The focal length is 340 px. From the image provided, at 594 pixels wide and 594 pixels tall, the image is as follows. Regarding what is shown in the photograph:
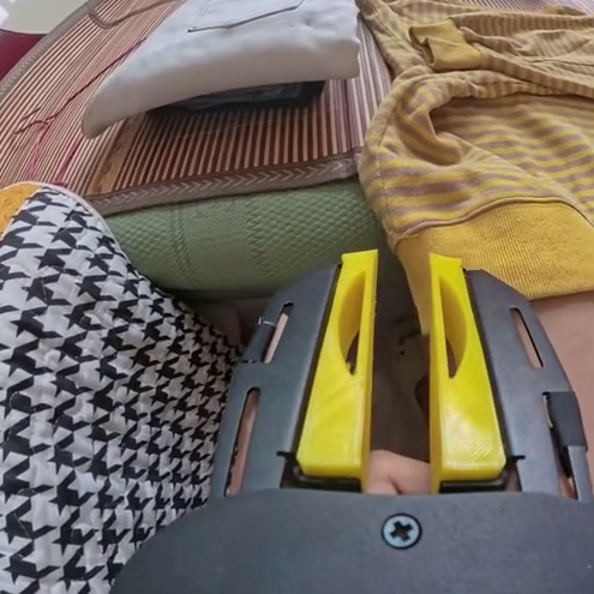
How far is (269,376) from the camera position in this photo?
8.5 centimetres

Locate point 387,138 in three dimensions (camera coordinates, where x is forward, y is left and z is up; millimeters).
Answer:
(247, -67, 128)

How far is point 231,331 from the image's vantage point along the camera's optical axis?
0.504 m

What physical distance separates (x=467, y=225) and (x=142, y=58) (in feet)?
1.228

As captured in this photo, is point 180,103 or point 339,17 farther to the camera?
point 180,103

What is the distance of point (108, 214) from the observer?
0.338m

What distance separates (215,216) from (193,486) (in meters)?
0.274

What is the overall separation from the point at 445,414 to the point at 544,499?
0.094 feet

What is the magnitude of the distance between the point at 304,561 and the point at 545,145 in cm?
40.0

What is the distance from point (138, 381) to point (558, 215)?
1.187ft

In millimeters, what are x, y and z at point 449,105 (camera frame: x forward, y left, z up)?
(301, -153, 210)

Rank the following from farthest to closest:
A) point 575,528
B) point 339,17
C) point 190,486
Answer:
point 190,486 → point 339,17 → point 575,528

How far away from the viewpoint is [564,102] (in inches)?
10.75

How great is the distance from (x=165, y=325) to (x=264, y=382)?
0.890 feet

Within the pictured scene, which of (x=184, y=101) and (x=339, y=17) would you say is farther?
(x=184, y=101)

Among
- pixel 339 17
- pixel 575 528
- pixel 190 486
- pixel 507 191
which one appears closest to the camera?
pixel 575 528

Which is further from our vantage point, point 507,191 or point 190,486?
point 190,486

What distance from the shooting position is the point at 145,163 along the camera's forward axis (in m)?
0.358

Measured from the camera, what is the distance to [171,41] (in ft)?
1.005

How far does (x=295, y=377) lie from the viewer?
0.083 m

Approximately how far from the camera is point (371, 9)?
1.182 feet

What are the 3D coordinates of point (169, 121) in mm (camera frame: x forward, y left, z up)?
(385, 171, 208)

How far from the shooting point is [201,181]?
0.332 meters
